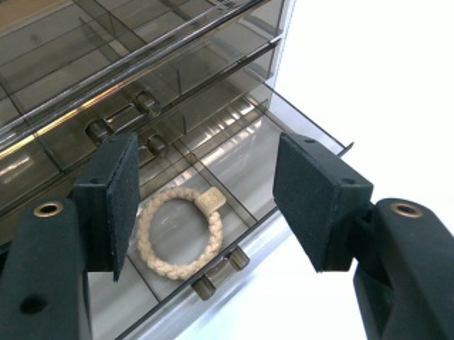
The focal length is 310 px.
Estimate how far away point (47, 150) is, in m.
0.131
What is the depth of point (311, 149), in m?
0.096
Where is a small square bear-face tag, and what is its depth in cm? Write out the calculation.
Location: (209, 201)
Opposite edges: (199, 209), (221, 193)
Size in pixels = √((221 - 199)² + (209 - 193)²) = 27 px
Real size ≈ 1.8 cm
Depth = focal length · real size / size in pixels = 310 · 1.8 / 27 = 20.7 cm
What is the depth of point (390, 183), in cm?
21.1
